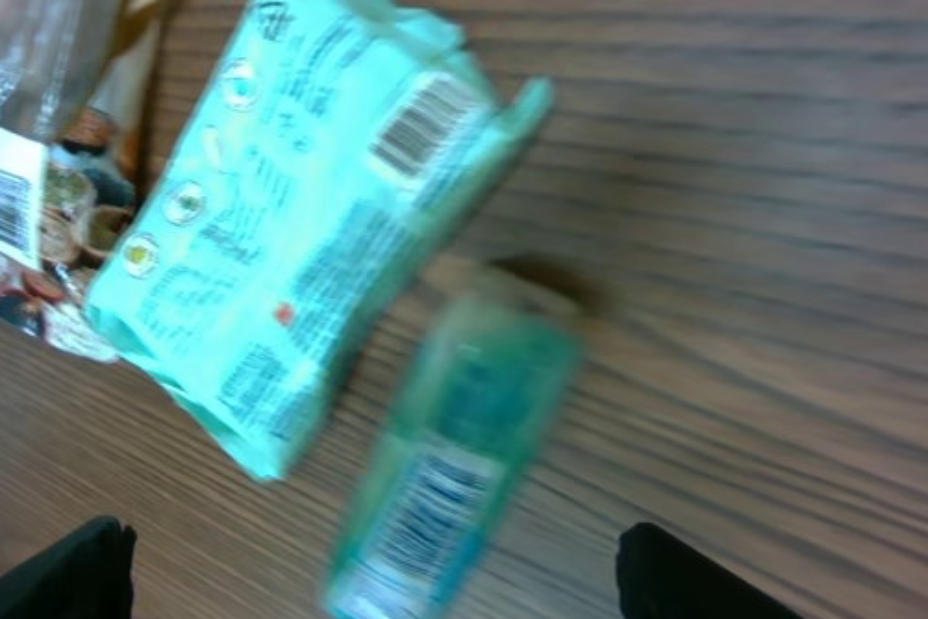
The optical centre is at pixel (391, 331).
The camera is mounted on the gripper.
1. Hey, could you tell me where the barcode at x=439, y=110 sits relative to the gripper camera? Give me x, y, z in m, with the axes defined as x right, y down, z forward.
(0.011, -0.049, 0.134)
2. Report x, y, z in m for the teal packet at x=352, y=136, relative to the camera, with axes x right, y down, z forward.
(-0.009, -0.045, 0.137)
